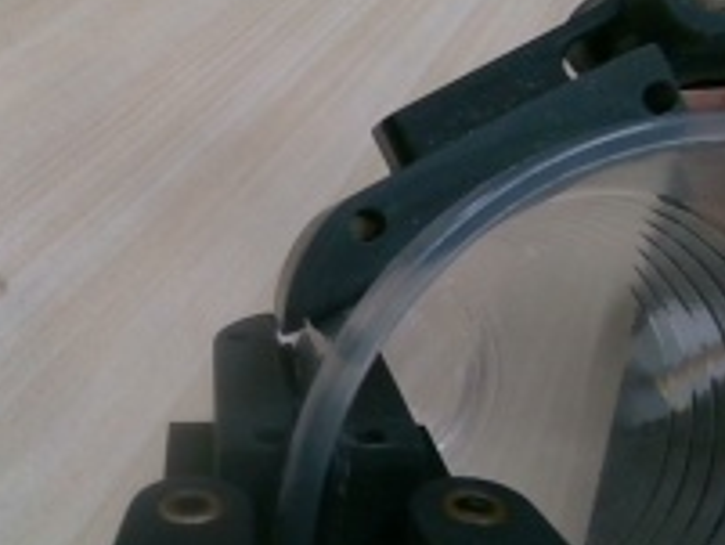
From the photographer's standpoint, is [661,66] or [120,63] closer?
[661,66]

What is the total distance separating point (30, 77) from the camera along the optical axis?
17.3cm

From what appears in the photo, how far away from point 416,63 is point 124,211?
0.478ft

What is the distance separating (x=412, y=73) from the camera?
0.916 feet

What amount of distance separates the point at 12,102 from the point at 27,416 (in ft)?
0.242

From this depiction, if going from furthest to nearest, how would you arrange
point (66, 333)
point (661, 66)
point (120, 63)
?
1. point (120, 63)
2. point (66, 333)
3. point (661, 66)

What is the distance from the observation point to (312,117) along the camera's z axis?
0.761ft

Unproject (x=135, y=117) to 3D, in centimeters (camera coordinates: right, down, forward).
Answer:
(-5.6, -3.8, 18.8)

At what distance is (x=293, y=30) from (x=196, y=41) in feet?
0.136

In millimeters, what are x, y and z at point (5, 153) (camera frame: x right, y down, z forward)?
(-76, -26, 158)

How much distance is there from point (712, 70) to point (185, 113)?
0.143 metres

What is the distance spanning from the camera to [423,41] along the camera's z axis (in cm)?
29.5

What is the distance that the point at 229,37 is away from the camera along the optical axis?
22.6cm

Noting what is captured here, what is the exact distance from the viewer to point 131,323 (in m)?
0.158

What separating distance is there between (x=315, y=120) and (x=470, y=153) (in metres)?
0.169

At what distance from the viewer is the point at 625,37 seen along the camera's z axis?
0.254 ft

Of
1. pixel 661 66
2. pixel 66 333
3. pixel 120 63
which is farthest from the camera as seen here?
pixel 120 63

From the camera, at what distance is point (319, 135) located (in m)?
0.230

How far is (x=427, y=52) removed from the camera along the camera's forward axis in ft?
0.963

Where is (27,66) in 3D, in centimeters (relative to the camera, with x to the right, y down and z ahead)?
(-7.7, -4.8, 17.4)

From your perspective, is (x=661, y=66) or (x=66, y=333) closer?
(x=661, y=66)

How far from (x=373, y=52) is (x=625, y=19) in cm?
20.1
